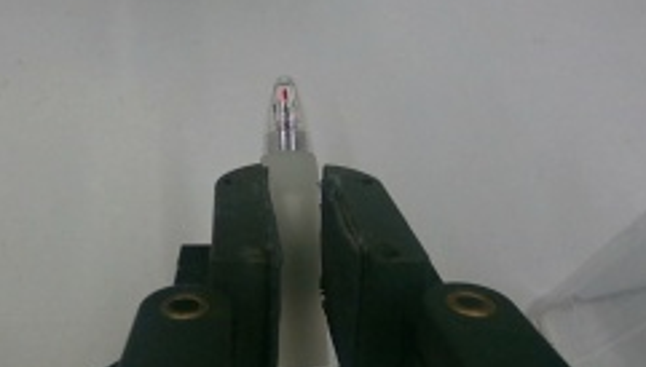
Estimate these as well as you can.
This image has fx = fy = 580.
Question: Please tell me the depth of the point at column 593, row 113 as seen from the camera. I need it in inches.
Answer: About 8.0 inches from the camera.

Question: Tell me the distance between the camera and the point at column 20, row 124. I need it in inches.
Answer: 7.2 inches.

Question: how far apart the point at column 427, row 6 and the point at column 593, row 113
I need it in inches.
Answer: About 2.7 inches apart.

